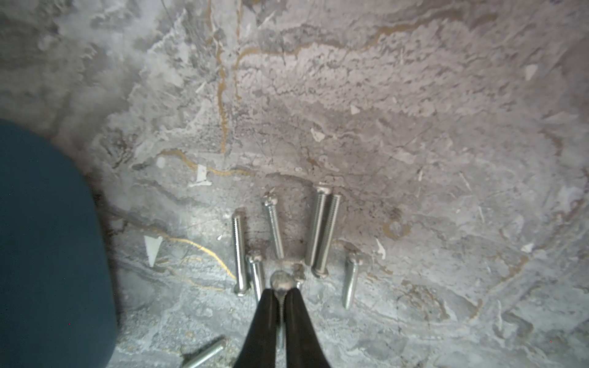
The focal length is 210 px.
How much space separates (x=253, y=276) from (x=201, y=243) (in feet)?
0.107

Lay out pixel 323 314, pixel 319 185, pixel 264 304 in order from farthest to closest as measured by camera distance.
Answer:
pixel 323 314
pixel 319 185
pixel 264 304

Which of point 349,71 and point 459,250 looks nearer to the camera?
point 349,71

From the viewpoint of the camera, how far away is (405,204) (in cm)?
10.7

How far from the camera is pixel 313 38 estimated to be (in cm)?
8.7

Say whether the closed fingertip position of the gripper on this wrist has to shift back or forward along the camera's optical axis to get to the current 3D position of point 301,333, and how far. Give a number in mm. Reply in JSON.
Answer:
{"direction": "back", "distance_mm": 29}

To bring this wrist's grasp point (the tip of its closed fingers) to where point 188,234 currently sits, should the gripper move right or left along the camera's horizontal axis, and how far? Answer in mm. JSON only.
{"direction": "left", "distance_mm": 53}

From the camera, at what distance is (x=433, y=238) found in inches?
4.41

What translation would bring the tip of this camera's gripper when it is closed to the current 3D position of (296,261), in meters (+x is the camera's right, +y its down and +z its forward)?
(0.006, -0.010, 0.021)

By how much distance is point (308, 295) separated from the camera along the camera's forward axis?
122 millimetres

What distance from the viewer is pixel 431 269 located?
11.7cm

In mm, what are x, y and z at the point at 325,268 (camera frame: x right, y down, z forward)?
(22, 43, 111)

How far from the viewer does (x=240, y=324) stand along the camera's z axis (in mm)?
127

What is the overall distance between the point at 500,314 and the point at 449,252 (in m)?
0.057

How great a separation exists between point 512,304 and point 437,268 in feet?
0.181

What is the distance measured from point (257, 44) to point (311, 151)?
49 millimetres

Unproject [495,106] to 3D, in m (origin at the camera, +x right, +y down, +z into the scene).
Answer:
(0.096, -0.032, 0.094)

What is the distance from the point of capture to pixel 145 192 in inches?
4.14

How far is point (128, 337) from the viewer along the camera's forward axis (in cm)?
13.0

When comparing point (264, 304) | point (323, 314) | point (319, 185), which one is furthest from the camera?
point (323, 314)

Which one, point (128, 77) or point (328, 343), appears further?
point (328, 343)

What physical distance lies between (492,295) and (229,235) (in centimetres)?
15.7

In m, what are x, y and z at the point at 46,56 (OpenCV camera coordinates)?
(-0.103, -0.051, 0.089)

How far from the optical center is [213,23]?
0.282 ft

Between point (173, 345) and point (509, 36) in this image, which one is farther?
point (173, 345)

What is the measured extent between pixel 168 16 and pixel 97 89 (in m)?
0.044

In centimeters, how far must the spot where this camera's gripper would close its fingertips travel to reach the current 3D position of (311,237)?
3.0
